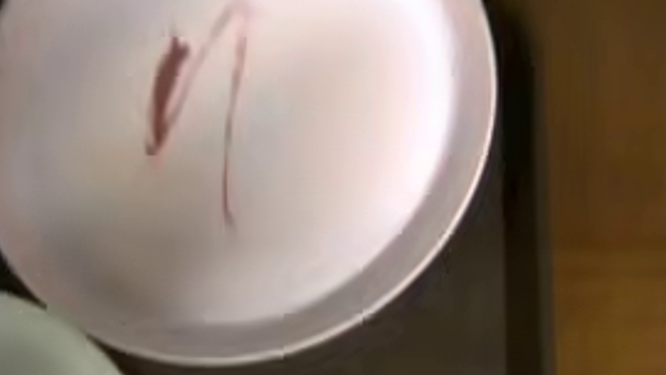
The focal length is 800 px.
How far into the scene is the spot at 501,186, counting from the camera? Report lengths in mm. Roughly 286 millimeters from the viewpoint.
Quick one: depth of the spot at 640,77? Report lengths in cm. Approximately 29.6 centimeters.
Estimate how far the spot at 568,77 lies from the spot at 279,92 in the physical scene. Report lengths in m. Just about 0.105 meters.
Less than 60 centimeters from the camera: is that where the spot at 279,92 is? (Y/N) Y
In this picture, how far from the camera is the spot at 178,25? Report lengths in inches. The depth is 12.1 inches.
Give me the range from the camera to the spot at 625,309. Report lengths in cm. Roughly 26.4 centimeters.
